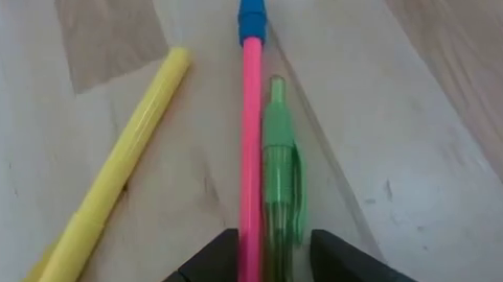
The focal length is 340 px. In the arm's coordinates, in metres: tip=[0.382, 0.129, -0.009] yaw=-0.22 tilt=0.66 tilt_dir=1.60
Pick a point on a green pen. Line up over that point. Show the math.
Green pen: pixel (279, 191)
Spot straight below the gripper: (276, 240)
Gap right in the picture ≈ 0.001 m
Gap up in the picture ≈ 0.017 m
Picture right, in the arm's axes = (cos(yaw), sin(yaw)) = (cos(-0.22), sin(-0.22)) = (0.976, -0.218)
Picture up, in the arm's axes = (-sin(yaw), cos(yaw)) = (0.218, 0.976)
Move = gap right · picture right + gap up · picture up = 0.001 · (0.976, -0.218) + 0.017 · (0.218, 0.976) = (0.005, 0.016) m
Target = tip + move = (0.382, 0.129) + (0.005, 0.016) = (0.387, 0.145) m
Distance to move = √(0.005² + 0.016²) = 0.017 m
Lined up before the move (within 0.02 m)? 0.017 < 0.02, so yes
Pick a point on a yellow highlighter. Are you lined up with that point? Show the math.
Yellow highlighter: pixel (108, 191)
Spot straight below the gripper: (276, 240)
Gap right in the picture ≈ -0.063 m
Gap up in the picture ≈ 0.020 m
Picture right, in the arm's axes = (cos(yaw), sin(yaw)) = (cos(-0.22), sin(-0.22)) = (0.976, -0.218)
Picture up, in the arm's axes = (-sin(yaw), cos(yaw)) = (0.218, 0.976)
Move = gap right · picture right + gap up · picture up = -0.063 · (0.976, -0.218) + 0.020 · (0.218, 0.976) = (-0.057, 0.033) m
Target = tip + move = (0.382, 0.129) + (-0.057, 0.033) = (0.325, 0.162) m
Distance to move = √((-0.057)² + 0.033²) = 0.066 m
Lined up (within 0.02 m)? 0.066 ≥ 0.02, so no
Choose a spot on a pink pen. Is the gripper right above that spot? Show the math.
Pink pen: pixel (249, 171)
Spot straight below the gripper: (276, 240)
Gap right in the picture ≈ -0.008 m
Gap up in the picture ≈ 0.024 m
Picture right, in the arm's axes = (cos(yaw), sin(yaw)) = (cos(-0.22), sin(-0.22)) = (0.976, -0.218)
Picture up, in the arm's axes = (-sin(yaw), cos(yaw)) = (0.218, 0.976)
Move = gap right · picture right + gap up · picture up = -0.008 · (0.976, -0.218) + 0.024 · (0.218, 0.976) = (-0.003, 0.025) m
Target = tip + move = (0.382, 0.129) + (-0.003, 0.025) = (0.379, 0.154) m
Distance to move = √((-0.003)² + 0.025²) = 0.025 m
Lined up (within 0.02 m)? 0.025 ≥ 0.02, so no
